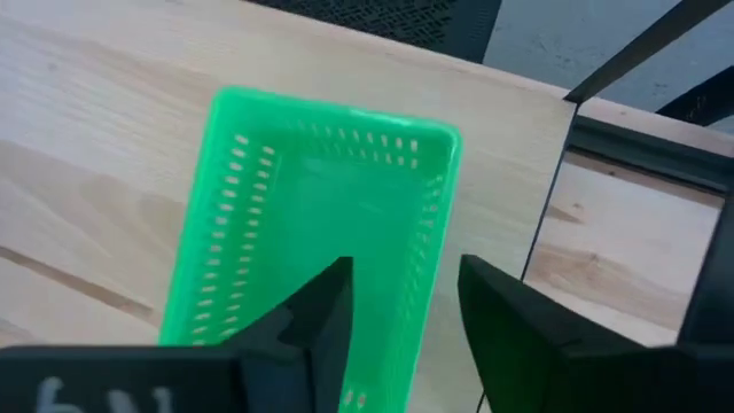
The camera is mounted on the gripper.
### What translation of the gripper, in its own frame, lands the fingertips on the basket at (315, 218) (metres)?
left by 0.043 metres, down by 0.026 metres, forward by 0.105 metres

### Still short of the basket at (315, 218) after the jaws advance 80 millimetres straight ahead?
yes

